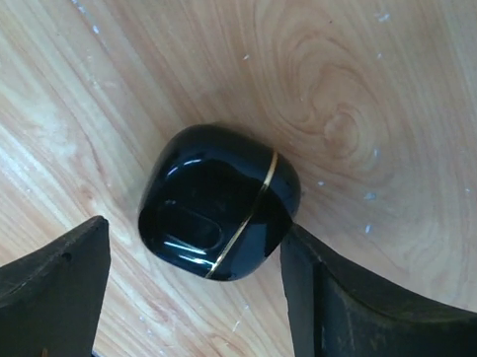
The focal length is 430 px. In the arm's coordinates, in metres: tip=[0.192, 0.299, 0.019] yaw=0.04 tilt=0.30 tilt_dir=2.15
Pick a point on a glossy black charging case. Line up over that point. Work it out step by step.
Glossy black charging case: pixel (219, 204)
Spot straight below the gripper: (194, 226)
Error right in the image ≈ 0.012 m
Error up in the image ≈ 0.024 m
Image right, in the arm's axes = (cos(yaw), sin(yaw)) = (cos(0.04), sin(0.04)) = (0.999, 0.040)
Image up, in the arm's axes = (-sin(yaw), cos(yaw)) = (-0.040, 0.999)
Move = error right × image right + error up × image up = 0.012 × (0.999, 0.040) + 0.024 × (-0.040, 0.999) = (0.011, 0.024) m
Target = tip + move = (0.192, 0.299) + (0.011, 0.024) = (0.203, 0.323) m
Length of the move = √(0.011² + 0.024²) = 0.026 m
Lined up to begin with (within 0.02 m)? 0.026 ≥ 0.02, so no
